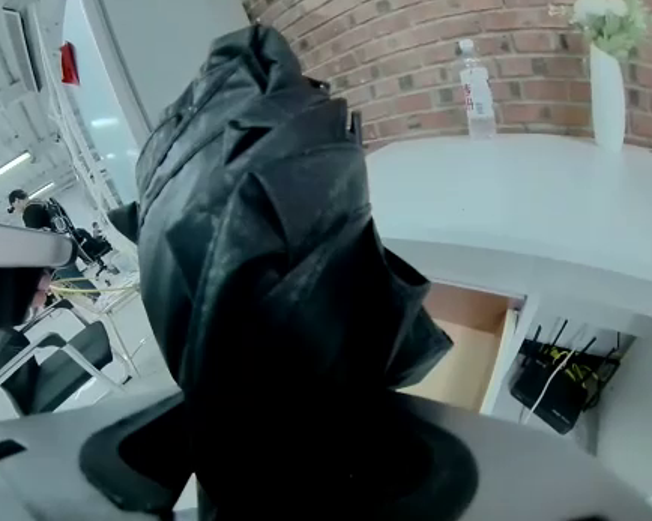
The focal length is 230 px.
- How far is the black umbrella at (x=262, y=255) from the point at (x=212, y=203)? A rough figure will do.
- About 2 centimeters
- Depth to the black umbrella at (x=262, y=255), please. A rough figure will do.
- About 6 centimeters
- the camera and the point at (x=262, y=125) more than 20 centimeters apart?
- No
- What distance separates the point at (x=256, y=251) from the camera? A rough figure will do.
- About 6 centimeters
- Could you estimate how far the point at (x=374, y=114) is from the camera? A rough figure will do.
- About 66 centimeters
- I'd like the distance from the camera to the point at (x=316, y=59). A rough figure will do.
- About 62 centimeters
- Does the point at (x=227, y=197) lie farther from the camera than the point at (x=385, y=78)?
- No
